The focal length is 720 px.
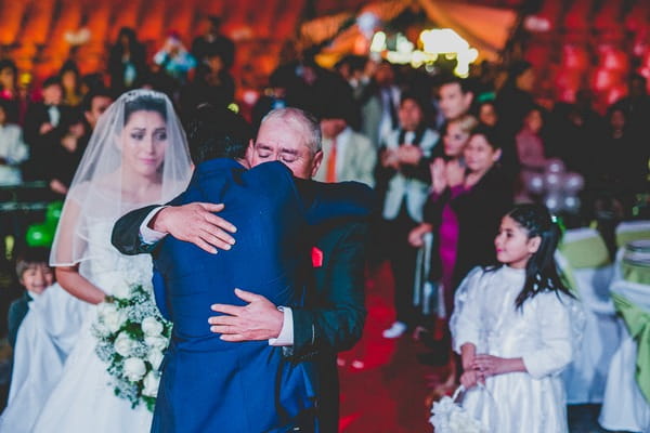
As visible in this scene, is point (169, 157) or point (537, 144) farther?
point (537, 144)

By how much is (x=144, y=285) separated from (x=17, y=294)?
2.97 m

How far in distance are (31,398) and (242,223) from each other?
2.04m

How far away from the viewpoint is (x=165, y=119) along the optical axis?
9.78 ft

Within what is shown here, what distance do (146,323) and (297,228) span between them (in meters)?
1.06

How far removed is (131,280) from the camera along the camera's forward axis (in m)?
2.70

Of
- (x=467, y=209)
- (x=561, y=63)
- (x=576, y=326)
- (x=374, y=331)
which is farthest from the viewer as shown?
(x=561, y=63)

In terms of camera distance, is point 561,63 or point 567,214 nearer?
point 567,214

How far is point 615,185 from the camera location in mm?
5359

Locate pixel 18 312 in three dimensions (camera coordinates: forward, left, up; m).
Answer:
(3.58, 1.53, -0.48)

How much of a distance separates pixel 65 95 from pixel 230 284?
18.2 ft

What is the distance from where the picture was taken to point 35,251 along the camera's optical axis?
3812mm

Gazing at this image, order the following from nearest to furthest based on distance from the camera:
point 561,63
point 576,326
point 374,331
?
point 576,326 → point 374,331 → point 561,63

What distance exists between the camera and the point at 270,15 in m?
13.9

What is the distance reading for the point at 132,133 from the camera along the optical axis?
9.59 ft

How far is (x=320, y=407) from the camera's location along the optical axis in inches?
73.7

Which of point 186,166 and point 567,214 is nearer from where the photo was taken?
point 186,166

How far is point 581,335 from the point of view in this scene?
9.50 feet

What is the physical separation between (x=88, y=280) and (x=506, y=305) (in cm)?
168

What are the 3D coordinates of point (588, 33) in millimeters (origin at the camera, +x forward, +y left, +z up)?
(11930, -4378, 3048)

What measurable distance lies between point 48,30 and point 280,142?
38.8 feet

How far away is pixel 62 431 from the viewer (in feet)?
8.77

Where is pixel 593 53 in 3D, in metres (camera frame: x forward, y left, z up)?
(11.58, -4.32, 2.63)
